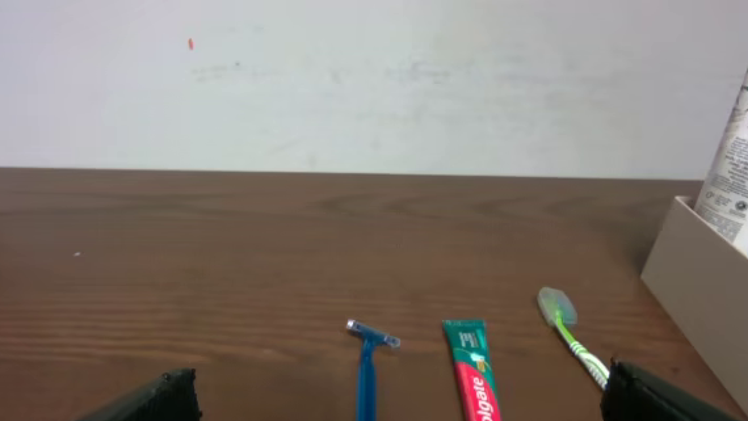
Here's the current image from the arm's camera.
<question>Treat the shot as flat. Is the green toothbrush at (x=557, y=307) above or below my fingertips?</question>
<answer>Above.</answer>
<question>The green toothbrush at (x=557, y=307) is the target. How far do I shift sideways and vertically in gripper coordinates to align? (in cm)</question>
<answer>Right by 14cm, then down by 14cm.</answer>
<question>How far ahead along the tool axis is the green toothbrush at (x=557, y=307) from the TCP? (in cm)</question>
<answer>~23cm.</answer>
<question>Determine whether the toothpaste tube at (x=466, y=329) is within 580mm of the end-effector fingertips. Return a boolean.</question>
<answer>True</answer>
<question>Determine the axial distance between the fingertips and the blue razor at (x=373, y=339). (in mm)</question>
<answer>~197mm.</answer>
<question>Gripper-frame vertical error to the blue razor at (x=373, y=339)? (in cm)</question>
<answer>Down by 15cm.</answer>
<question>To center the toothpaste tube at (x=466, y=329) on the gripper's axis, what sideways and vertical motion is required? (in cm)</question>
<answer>Right by 6cm, then down by 14cm.</answer>
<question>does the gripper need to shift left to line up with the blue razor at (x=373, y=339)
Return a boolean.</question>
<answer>True</answer>
